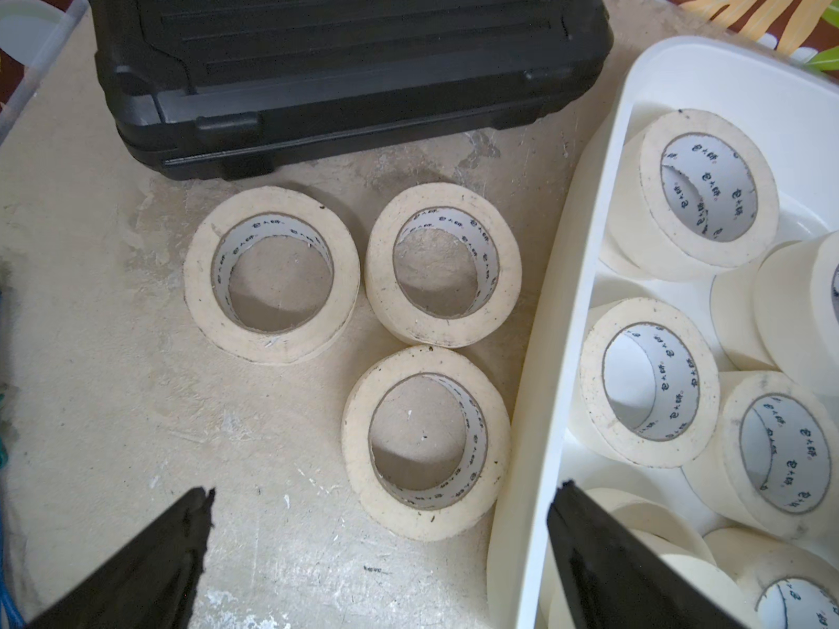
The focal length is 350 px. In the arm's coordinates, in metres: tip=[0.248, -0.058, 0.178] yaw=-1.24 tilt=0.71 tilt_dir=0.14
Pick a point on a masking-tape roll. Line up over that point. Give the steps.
Masking-tape roll: pixel (431, 514)
Going straight down, the gripper lands at: (355, 442)
Offset right in the image ≈ 0.048 m
Offset up in the image ≈ -0.042 m
Image right, in the arm's axes = (cos(yaw), sin(yaw)) = (cos(-1.24), sin(-1.24)) = (0.325, -0.946)
Image up, in the arm's axes = (-sin(yaw), cos(yaw)) = (0.946, 0.325)
Move = offset right × image right + offset up × image up = 0.048 × (0.325, -0.946) + (-0.042) × (0.946, 0.325) = (-0.024, -0.059) m
Goal = tip + move = (0.248, -0.058) + (-0.024, -0.059) = (0.224, -0.117) m
Length of the move = √((-0.024)² + (-0.059)²) = 0.064 m
Lined up before moving (within 0.02 m)? 0.064 ≥ 0.02, so no
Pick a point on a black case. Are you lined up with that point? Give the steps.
Black case: pixel (242, 86)
Going straight down, the gripper lands at: (355, 442)
Offset right in the image ≈ -0.075 m
Offset up in the image ≈ 0.201 m
Image right, in the arm's axes = (cos(yaw), sin(yaw)) = (cos(-1.24), sin(-1.24)) = (0.325, -0.946)
Image up, in the arm's axes = (-sin(yaw), cos(yaw)) = (0.946, 0.325)
Move = offset right × image right + offset up × image up = -0.075 × (0.325, -0.946) + 0.201 × (0.946, 0.325) = (0.166, 0.136) m
Goal = tip + move = (0.248, -0.058) + (0.166, 0.136) = (0.414, 0.078) m
Length of the move = √(0.166² + 0.136²) = 0.215 m
Lined up (within 0.02 m)? 0.215 ≥ 0.02, so no
